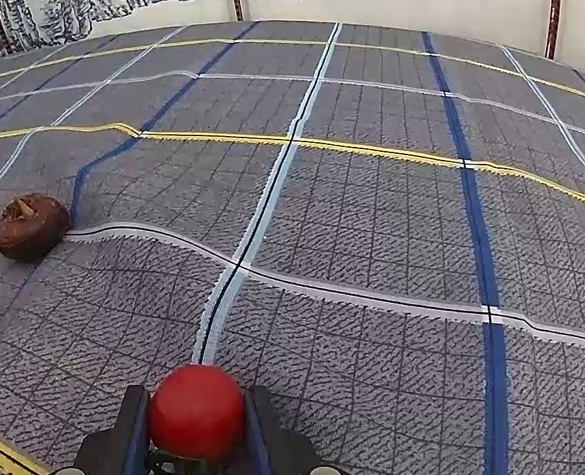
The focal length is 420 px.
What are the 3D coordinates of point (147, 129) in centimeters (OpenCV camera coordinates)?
(-9.8, -7.8, 27.5)

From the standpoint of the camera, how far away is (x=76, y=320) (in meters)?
0.15

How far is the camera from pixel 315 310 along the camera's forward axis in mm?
157

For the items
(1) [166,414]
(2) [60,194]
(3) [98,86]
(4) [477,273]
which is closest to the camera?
(1) [166,414]

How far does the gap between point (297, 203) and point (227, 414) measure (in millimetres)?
124

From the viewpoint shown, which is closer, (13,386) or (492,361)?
(13,386)

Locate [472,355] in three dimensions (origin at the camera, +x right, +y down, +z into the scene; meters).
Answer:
(0.068, 0.040, 0.141)

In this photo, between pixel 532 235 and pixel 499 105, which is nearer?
pixel 532 235

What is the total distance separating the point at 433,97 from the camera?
305 millimetres

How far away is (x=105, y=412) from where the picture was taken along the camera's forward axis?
4.76 inches

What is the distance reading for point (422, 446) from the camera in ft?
0.38

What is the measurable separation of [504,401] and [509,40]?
0.59 metres

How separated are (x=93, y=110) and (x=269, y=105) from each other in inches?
5.99

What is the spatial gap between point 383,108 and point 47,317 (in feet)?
0.82

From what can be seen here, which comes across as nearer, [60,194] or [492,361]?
[492,361]

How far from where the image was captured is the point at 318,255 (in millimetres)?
179

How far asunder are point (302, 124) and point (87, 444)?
232mm

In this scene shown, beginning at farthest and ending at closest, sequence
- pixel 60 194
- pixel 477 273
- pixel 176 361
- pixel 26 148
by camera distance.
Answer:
pixel 26 148 → pixel 60 194 → pixel 477 273 → pixel 176 361

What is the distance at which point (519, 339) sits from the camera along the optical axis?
0.14 metres

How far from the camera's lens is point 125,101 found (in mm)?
322

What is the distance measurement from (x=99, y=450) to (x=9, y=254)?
5.48 inches

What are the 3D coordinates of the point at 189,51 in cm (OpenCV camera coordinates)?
(-10.0, -20.4, 41.3)

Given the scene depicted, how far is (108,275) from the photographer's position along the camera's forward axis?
16.4 centimetres
